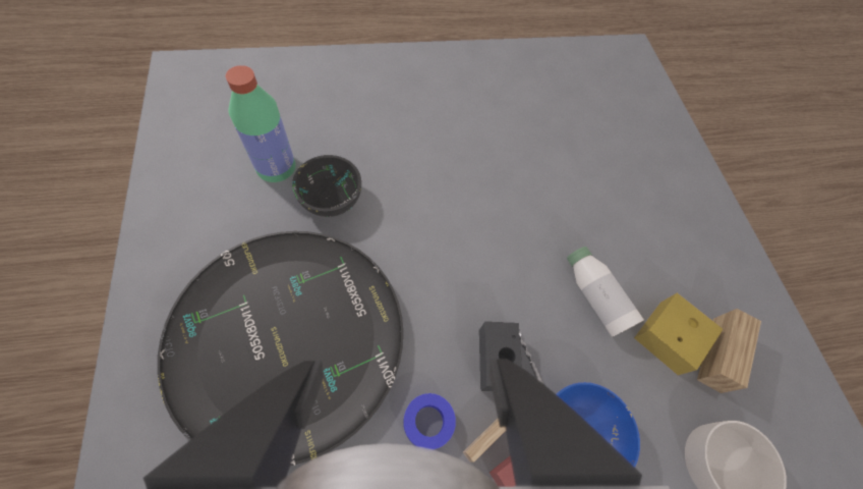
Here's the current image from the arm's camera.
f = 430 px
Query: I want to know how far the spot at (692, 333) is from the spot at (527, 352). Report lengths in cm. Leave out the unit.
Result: 19.9
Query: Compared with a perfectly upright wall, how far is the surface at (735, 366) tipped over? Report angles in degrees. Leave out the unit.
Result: 90
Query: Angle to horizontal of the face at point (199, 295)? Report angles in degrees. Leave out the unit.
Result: 21
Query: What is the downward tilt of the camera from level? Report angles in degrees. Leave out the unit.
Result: 63
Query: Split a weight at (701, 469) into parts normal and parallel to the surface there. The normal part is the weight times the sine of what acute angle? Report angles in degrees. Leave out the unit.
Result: 0
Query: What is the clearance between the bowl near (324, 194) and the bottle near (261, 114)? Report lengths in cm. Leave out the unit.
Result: 2.7
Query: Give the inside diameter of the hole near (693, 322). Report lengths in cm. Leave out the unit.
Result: 1.3
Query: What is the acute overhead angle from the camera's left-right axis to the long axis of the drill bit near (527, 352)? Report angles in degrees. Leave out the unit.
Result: 70
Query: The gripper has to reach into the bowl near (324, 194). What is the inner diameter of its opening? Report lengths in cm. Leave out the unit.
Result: 8.1
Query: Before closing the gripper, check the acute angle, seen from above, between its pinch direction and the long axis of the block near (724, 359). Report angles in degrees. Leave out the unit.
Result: 59
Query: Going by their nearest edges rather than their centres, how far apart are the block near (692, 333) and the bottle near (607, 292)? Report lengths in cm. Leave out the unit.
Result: 0.9
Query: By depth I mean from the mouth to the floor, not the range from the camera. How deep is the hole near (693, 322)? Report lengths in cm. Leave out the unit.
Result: 0.5
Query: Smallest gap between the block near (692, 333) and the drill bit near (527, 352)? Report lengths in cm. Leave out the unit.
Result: 13.8
